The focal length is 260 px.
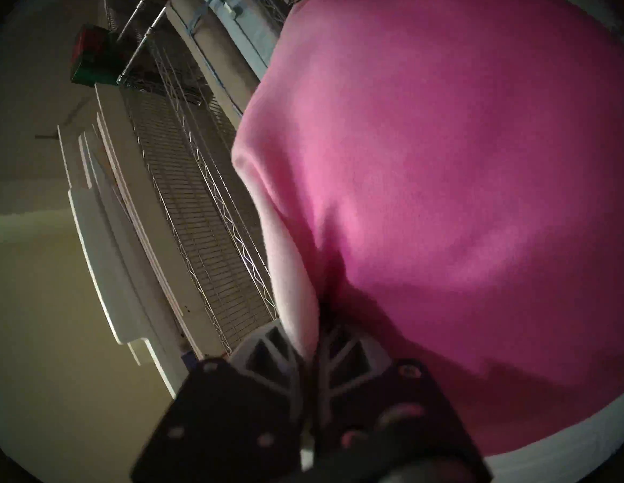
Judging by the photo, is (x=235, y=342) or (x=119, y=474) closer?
(x=235, y=342)

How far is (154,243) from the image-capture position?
0.745 m

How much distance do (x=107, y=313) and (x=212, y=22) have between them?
2.724 feet

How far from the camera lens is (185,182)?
0.939 metres

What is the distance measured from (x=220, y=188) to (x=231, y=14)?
45.5cm

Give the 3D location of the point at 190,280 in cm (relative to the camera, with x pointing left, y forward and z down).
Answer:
(37.6, 78.2, 12.0)

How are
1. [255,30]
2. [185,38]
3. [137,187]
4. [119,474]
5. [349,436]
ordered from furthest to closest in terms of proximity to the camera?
[119,474] > [137,187] > [185,38] > [255,30] > [349,436]

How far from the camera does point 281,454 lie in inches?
1.94

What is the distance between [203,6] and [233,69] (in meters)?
0.237

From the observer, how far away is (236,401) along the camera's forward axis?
0.206ft

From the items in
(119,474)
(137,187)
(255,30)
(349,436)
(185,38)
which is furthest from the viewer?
(119,474)

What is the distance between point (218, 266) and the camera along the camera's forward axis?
2.923ft

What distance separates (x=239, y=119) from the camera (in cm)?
63.1

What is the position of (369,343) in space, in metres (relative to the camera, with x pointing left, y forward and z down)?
(-0.020, 0.087, 0.035)

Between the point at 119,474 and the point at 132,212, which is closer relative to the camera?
the point at 132,212

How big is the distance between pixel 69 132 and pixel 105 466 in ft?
5.752

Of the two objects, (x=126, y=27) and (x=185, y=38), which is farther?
(x=126, y=27)

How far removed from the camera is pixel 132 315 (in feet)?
2.198

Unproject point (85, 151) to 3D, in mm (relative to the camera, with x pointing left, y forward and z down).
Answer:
(776, 767, -312)

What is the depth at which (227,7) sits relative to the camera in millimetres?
572

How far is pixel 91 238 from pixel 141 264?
0.535 feet

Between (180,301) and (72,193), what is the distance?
47.4 cm

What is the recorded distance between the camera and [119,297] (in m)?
0.663
